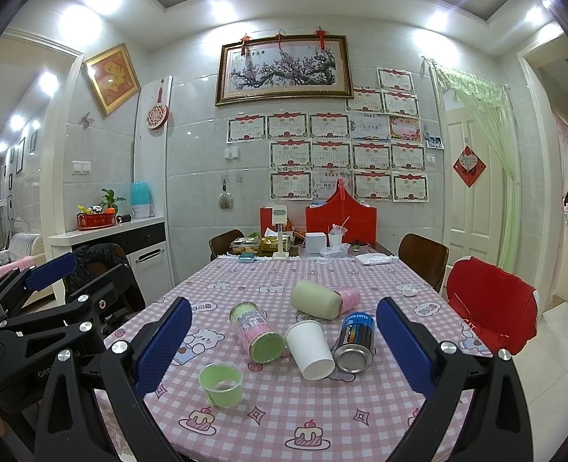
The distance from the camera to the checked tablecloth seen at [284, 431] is 0.212 metres.
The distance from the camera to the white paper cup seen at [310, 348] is 0.321 metres.
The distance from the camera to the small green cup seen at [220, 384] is 0.298 metres.
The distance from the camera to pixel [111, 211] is 1.134 metres.
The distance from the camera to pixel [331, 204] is 1.267 metres.
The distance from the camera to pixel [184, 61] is 1.423 metres.
